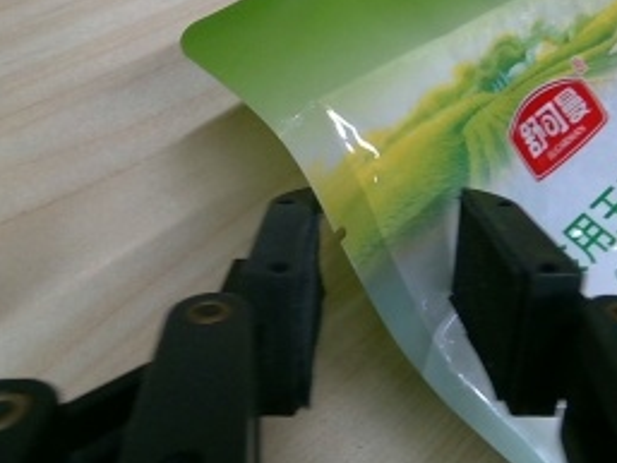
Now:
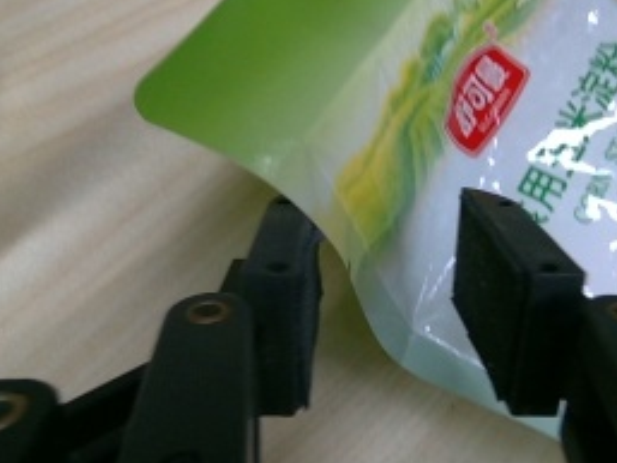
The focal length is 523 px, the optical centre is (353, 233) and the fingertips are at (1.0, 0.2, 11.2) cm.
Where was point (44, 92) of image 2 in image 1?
[30, 147]
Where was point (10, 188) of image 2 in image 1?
out of view
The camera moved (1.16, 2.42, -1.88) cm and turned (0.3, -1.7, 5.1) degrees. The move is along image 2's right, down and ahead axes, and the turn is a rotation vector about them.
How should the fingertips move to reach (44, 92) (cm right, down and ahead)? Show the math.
Same point in image 1: (30, 147)
Lens distortion: small
With the camera's turn undone = (30, 147) rotated by (-0.3, 1.7, -5.1) degrees = (45, 179)
Shift in y = 179 - 92 = 87 px
Pixels from centre = 179 - 233 = -54 px
Depth = (focal length · move down - pixels from centre · move ahead) / shift = (523 · 2.42 - (-54) · (-1.88)) / 87 = (1265.66 - 101.52) / 87 = 1164.14 / 87 = 13.4 cm
Right of the camera = (x - centre x) · depth / focal length = (44 - 353) · 13.4 / 523 = -7.9 cm
Down from the camera = (y - centre y) · depth / focal length = (92 - 233) · 13.4 / 523 = -3.6 cm
Offset = (right, down, depth) - fingertips = (-7.9, -3.6, 13.4) - (1.0, 0.2, 11.2) = (-8.9, -3.8, 2.2) cm
Between the fingers? no
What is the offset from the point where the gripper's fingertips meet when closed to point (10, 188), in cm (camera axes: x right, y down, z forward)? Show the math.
Same point in image 1: out of view, so can't triangulate
Depth ≈ 12.3 cm
Right of the camera = (x - centre x) · depth / focal length = (10 - 353) · 12.3 / 523 = -8.1 cm
Down from the camera = (y - centre y) · depth / focal length = (188 - 233) · 12.3 / 523 = -1.1 cm
Offset = (right, down, depth) - fingertips = (-8.1, -1.1, 12.3) - (1.0, 0.2, 11.2) = (-9.1, -1.3, 1.1) cm
Between the fingers? no
